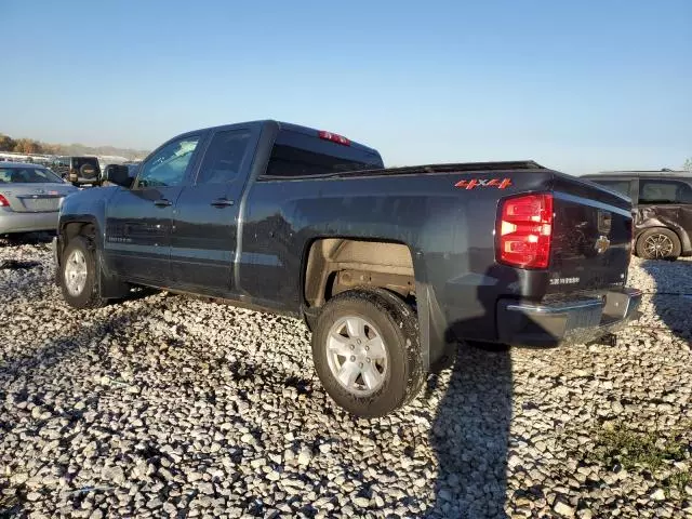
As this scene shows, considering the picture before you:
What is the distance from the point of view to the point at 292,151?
4387 millimetres

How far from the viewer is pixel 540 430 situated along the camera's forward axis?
317 centimetres

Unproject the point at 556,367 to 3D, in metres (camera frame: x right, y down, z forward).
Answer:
(1.78, 0.91, 4.23)

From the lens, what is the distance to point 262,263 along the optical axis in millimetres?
3842

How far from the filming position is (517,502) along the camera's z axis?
2459 millimetres

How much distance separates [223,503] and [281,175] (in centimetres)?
257

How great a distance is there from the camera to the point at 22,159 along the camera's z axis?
29062mm

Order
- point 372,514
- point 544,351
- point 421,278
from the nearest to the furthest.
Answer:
1. point 372,514
2. point 421,278
3. point 544,351

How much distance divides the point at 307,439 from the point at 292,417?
29cm

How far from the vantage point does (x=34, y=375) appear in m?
3.87

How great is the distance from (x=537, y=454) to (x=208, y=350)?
289 cm

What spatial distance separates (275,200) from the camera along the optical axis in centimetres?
376

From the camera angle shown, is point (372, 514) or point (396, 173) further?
point (396, 173)

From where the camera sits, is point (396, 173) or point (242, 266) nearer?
point (396, 173)

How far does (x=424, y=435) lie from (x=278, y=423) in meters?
0.92

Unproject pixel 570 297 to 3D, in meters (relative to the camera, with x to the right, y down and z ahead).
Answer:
(1.33, 0.23, 2.96)

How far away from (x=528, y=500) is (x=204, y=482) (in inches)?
64.1

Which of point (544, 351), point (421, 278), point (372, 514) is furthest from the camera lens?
point (544, 351)

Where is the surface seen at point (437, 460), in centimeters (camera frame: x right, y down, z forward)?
(52, 113, 282)

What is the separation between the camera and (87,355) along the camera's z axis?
434 cm

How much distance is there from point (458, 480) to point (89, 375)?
289 cm

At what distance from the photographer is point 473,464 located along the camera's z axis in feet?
9.15

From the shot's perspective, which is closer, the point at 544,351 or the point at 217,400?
the point at 217,400
